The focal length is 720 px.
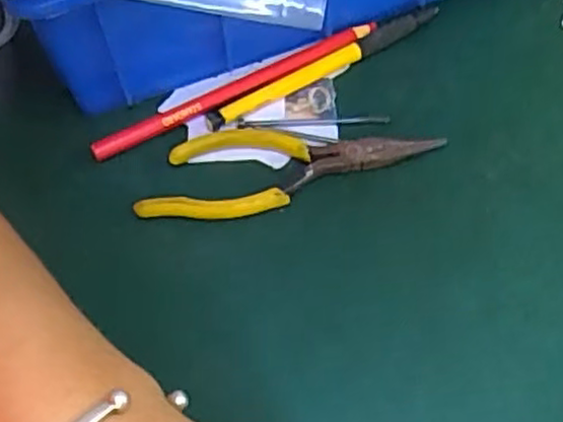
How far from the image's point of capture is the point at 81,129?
367mm

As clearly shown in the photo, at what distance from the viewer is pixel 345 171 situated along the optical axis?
13.55 inches

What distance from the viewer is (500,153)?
13.84 inches

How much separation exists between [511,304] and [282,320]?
0.318 feet

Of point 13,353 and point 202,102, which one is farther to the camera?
point 202,102

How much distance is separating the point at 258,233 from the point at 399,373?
0.297ft

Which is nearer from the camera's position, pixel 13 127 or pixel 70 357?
pixel 70 357

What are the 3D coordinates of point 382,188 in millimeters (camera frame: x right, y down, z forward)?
(48, -11, 342)

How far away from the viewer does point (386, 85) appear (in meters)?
0.375

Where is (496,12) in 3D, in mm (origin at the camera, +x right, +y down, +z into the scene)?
(117, -108, 399)

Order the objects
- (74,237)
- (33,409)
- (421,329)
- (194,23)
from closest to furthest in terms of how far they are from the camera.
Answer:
1. (33,409)
2. (421,329)
3. (74,237)
4. (194,23)

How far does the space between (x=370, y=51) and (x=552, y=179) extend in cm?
11.5

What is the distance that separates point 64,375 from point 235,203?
0.148 metres

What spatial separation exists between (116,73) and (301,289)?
146 mm

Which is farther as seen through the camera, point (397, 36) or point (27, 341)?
point (397, 36)

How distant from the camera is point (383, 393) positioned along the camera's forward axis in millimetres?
291

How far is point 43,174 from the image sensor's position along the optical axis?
1.161 feet

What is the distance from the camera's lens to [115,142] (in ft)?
1.164

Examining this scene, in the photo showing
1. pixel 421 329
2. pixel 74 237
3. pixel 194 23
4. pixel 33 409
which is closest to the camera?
pixel 33 409

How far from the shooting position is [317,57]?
1.248ft

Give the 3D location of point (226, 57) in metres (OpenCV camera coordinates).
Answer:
(-0.029, -0.081, 0.383)

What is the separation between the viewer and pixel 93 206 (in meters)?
0.346

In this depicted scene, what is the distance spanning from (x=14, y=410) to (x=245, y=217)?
163mm
